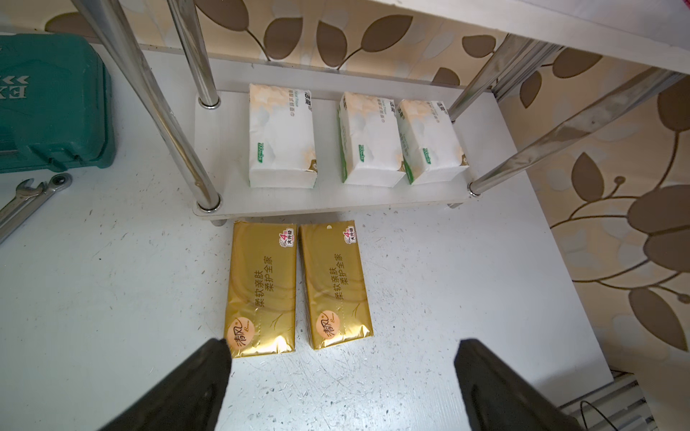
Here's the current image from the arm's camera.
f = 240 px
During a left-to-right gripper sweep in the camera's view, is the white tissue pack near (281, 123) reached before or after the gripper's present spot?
before
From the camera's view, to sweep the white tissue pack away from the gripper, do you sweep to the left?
yes
